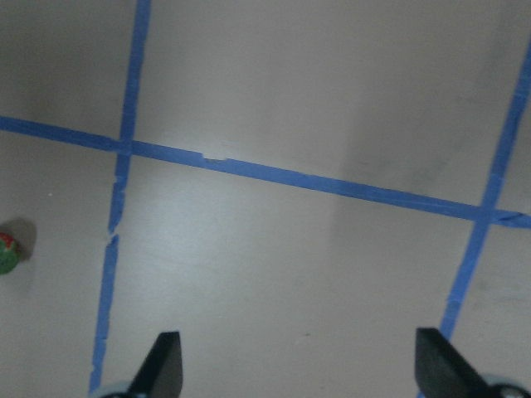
Estimate the distance between the fingertips and the berry.
A: 232 millimeters
B: 121 millimeters
C: 851 millimeters
D: 444 millimeters
A: 232 millimeters
